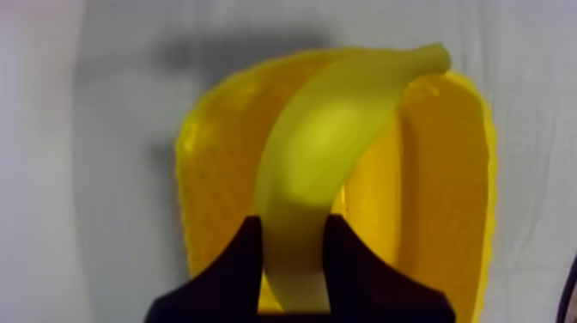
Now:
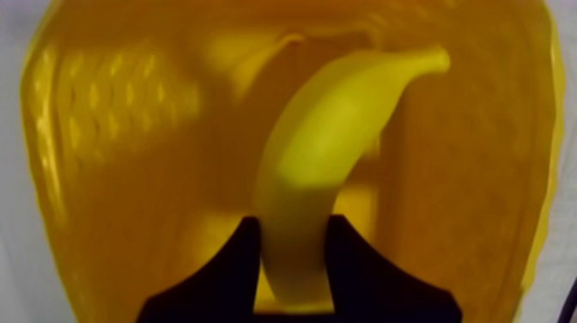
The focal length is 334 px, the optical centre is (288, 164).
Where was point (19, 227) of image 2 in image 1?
[109, 251]
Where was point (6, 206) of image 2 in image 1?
[98, 233]
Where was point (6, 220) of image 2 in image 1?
[96, 245]
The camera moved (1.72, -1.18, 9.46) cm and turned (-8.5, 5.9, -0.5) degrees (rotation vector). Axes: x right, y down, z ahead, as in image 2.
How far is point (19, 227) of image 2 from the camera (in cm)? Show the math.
Match in image 1: (109, 251)
Lens distortion: too large to triangulate
Depth ~ 25.5 cm
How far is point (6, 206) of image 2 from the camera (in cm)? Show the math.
Match in image 1: (98, 233)
Lens distortion: too large to triangulate
Depth ~ 25.2 cm
